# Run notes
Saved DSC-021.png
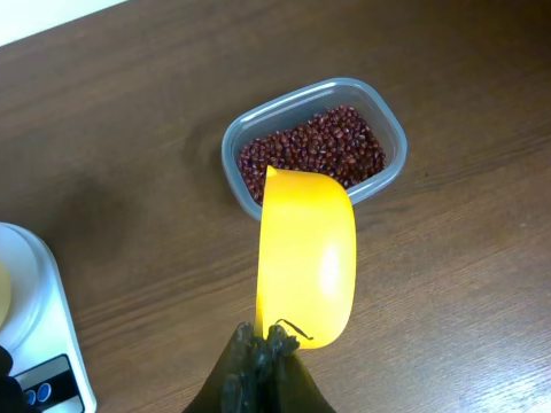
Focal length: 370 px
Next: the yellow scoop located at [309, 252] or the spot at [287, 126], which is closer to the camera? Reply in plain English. In this photo, of the yellow scoop located at [309, 252] and the spot at [287, 126], the one closer to the camera is the yellow scoop located at [309, 252].
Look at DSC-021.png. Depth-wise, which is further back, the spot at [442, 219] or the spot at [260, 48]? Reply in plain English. Comparing the spot at [442, 219] with the spot at [260, 48], the object at greater depth is the spot at [260, 48].
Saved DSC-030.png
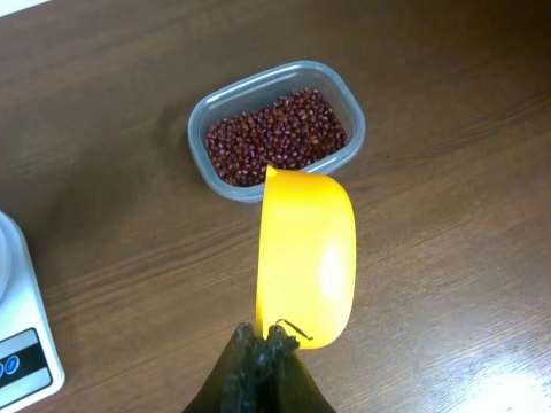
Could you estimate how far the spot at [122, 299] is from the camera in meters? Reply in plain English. The distance from the camera to the spot at [122, 299] comes out to 0.366 m.
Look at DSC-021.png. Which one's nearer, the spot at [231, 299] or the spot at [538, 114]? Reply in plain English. Between the spot at [231, 299] and the spot at [538, 114], the one closer to the camera is the spot at [231, 299].
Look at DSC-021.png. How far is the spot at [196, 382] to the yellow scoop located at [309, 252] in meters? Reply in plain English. distance from the spot at [196, 382] to the yellow scoop located at [309, 252] is roughly 0.298 m
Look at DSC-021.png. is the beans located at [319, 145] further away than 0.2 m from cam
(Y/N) Y.
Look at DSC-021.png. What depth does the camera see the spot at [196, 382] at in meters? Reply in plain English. The distance from the camera to the spot at [196, 382] is 0.340 m.
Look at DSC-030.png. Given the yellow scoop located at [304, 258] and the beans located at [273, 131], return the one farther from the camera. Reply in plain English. Looking at the yellow scoop located at [304, 258] and the beans located at [273, 131], the one further back is the beans.
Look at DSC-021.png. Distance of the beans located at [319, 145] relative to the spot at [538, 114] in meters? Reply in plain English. The segment joining the spot at [538, 114] and the beans located at [319, 145] has a length of 0.265 m.
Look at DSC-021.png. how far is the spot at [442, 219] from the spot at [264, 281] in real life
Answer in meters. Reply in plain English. The 3D distance between the spot at [264, 281] and the spot at [442, 219] comes to 0.340 m.
